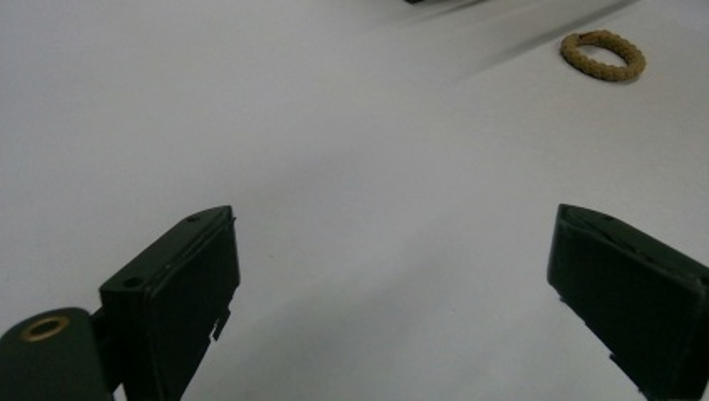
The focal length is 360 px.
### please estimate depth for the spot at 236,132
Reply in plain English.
18.4 centimeters or so.

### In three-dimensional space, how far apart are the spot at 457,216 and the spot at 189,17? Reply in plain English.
Approximately 22.6 centimeters.

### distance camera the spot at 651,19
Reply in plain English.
It's roughly 30.8 centimeters from the lens.

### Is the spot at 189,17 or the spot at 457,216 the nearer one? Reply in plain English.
The spot at 457,216, I think.

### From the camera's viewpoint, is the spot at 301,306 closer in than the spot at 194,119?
yes

